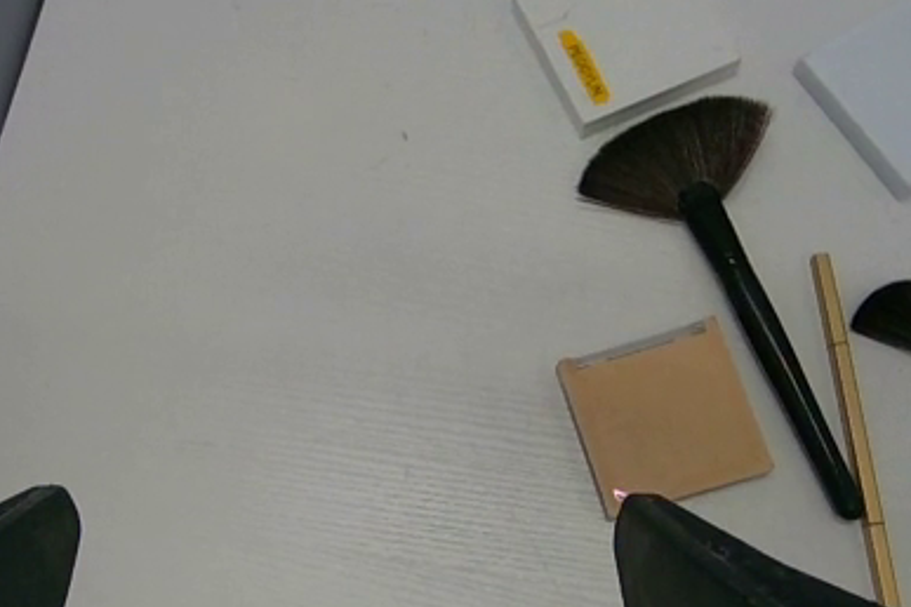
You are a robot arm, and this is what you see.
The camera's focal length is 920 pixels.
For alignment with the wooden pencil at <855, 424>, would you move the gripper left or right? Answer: right
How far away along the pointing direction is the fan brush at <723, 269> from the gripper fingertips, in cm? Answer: about 20.0 cm
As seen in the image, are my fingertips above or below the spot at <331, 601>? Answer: above
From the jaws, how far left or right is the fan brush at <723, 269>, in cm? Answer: 14.6 cm right
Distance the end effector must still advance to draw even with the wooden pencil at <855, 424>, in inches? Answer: about 5.5 in
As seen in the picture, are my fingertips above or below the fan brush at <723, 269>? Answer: below
